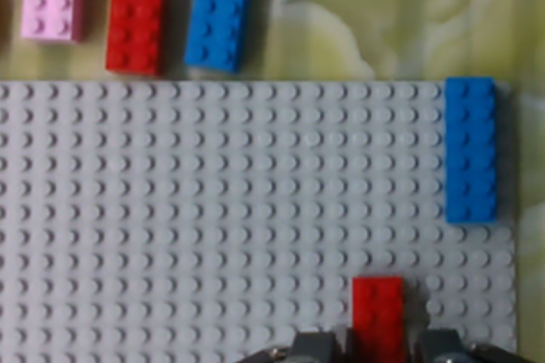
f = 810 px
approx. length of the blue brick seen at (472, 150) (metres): 0.047
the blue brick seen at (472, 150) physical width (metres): 0.016
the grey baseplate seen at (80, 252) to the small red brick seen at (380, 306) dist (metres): 0.100
